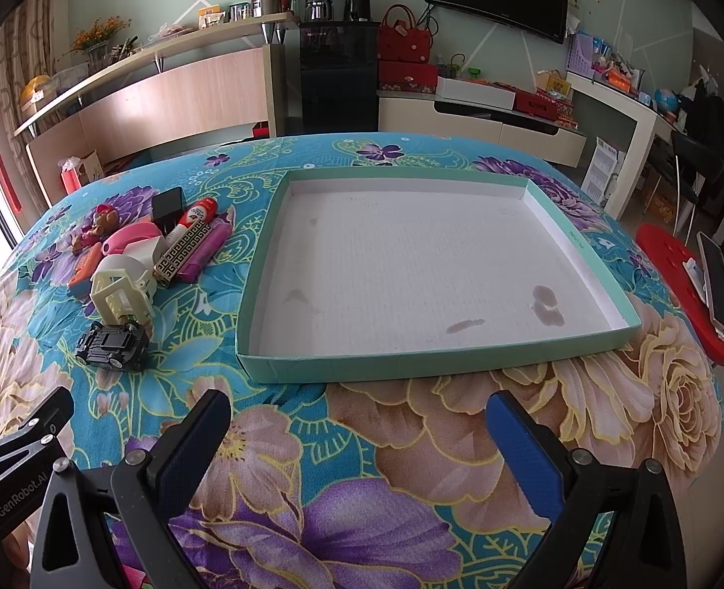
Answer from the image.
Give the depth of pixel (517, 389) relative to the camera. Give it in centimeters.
16.6 cm
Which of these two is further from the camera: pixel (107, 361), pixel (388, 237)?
pixel (388, 237)
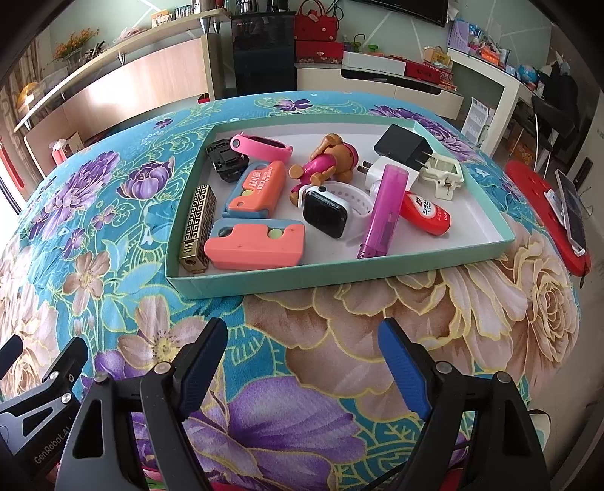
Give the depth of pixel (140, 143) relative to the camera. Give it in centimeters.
29.4 cm
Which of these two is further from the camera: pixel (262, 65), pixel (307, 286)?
pixel (262, 65)
